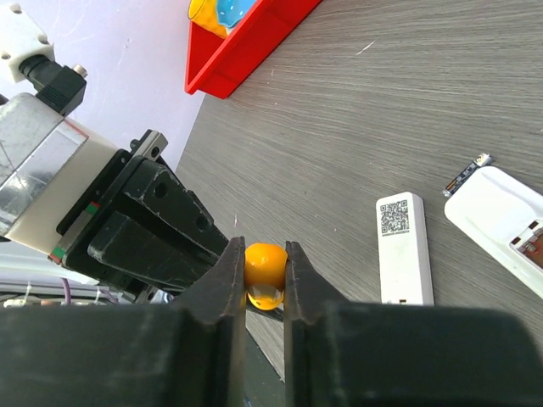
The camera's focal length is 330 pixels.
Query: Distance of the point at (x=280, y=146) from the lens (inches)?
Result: 18.4
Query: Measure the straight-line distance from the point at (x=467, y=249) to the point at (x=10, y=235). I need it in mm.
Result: 280
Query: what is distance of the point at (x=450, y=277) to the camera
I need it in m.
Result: 0.253
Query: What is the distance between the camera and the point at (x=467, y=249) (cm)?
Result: 24.9
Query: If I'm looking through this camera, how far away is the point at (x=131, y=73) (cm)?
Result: 70.3
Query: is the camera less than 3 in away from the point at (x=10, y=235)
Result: no
